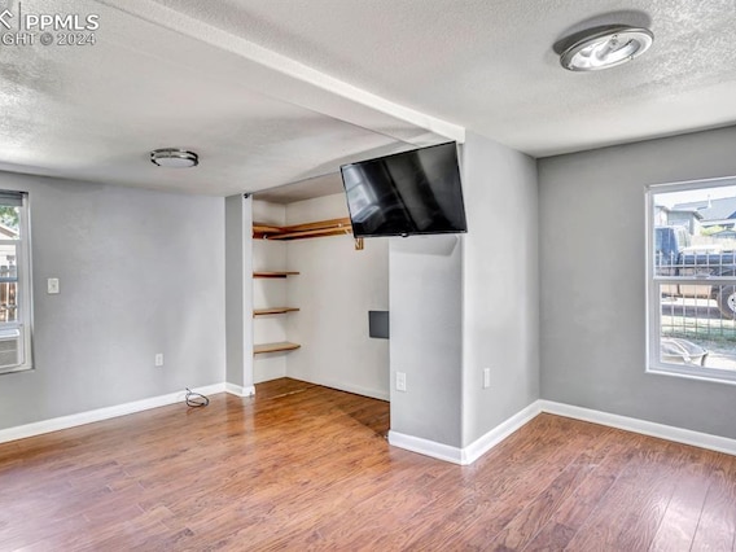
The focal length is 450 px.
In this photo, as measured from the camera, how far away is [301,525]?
232 cm

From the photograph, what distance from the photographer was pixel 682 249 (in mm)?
3414

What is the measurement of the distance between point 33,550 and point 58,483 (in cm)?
74

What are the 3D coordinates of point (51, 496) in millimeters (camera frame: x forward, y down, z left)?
(2611, 1305, 1872)

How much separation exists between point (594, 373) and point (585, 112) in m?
2.10

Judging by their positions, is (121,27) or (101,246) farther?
(101,246)

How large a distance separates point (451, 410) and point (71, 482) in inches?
97.6

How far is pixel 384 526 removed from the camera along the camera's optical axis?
91.2 inches

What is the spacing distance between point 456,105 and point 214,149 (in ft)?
5.44

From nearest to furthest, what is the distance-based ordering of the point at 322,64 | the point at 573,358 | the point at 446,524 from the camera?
the point at 322,64, the point at 446,524, the point at 573,358

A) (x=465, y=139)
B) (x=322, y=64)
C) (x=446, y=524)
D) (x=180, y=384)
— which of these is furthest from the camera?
(x=180, y=384)

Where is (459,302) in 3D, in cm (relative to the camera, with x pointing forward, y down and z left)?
(303, 18, -60)

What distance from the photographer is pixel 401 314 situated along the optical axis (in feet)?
10.9

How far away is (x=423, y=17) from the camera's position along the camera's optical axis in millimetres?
1629

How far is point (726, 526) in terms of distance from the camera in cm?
231

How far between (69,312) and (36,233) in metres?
0.72

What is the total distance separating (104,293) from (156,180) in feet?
3.75

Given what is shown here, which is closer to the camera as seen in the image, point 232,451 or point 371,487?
point 371,487

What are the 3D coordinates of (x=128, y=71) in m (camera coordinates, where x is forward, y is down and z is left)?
(1.91, -0.88, 1.03)

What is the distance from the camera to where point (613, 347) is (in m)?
3.65

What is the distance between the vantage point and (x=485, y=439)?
325 centimetres

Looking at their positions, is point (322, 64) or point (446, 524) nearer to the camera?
point (322, 64)

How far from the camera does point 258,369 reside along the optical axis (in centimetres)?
540
